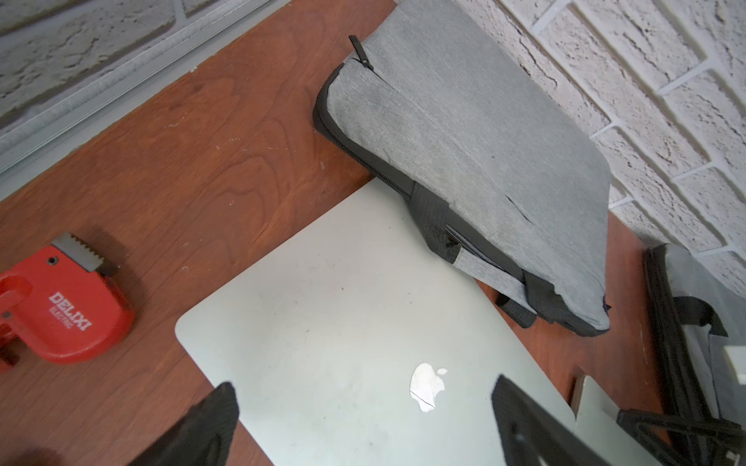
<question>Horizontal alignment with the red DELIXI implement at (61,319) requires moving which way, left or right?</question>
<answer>Left</answer>
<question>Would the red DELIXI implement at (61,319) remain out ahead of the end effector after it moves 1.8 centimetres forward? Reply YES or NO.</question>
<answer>YES</answer>
